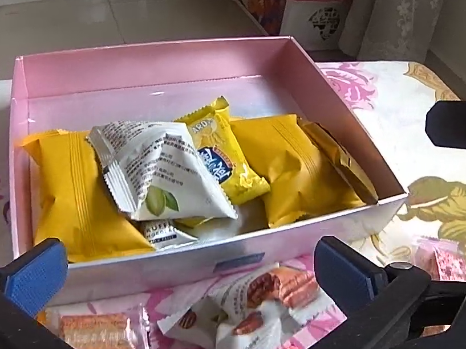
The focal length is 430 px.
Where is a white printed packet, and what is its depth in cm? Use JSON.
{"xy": [146, 173], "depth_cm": 22.5}
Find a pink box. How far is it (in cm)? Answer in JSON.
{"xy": [79, 89], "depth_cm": 36.3}
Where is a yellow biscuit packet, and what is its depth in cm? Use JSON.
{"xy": [79, 214], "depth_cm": 23.1}
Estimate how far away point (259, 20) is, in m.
1.126
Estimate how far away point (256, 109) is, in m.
0.378
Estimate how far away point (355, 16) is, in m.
0.909
